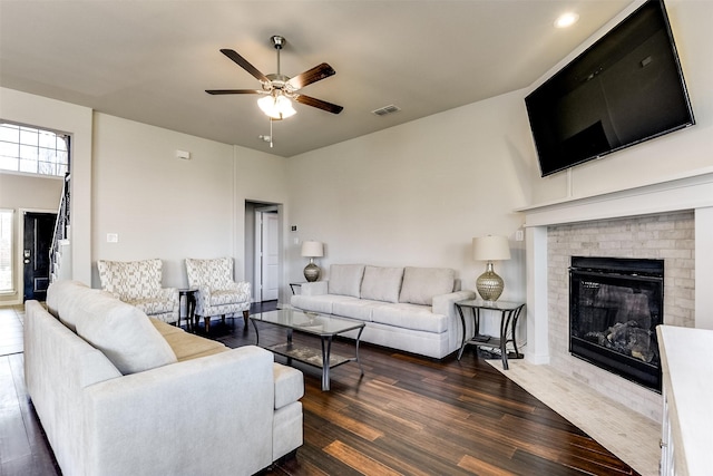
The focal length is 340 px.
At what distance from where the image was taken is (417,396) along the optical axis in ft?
8.70

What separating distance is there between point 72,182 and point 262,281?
3646 mm

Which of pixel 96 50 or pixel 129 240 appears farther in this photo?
pixel 129 240

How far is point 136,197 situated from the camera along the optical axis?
16.0ft

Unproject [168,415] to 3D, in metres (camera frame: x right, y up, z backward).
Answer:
(-0.76, -0.71, -1.36)

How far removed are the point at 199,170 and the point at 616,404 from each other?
592cm

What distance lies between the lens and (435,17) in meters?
2.57

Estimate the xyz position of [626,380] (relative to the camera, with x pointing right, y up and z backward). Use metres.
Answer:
(1.96, -1.04, -2.45)

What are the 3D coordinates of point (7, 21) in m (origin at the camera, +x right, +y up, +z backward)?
(-2.73, 1.69, -2.64)

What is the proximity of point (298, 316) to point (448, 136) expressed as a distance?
2.93m

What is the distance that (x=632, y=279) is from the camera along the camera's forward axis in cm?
247

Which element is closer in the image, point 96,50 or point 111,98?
point 96,50

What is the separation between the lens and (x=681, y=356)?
40.1 inches

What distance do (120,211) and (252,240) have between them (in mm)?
2672

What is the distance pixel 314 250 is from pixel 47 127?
3.74m

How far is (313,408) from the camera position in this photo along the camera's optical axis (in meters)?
2.45

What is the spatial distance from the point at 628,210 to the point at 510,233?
154 centimetres

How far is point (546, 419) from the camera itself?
2287mm

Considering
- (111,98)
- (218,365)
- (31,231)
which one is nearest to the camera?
(218,365)

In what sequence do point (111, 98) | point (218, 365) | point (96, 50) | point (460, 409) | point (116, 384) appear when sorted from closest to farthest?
1. point (116, 384)
2. point (218, 365)
3. point (460, 409)
4. point (96, 50)
5. point (111, 98)

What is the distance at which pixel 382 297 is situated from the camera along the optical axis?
4.52m

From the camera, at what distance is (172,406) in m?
1.38

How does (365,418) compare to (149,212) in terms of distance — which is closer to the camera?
(365,418)
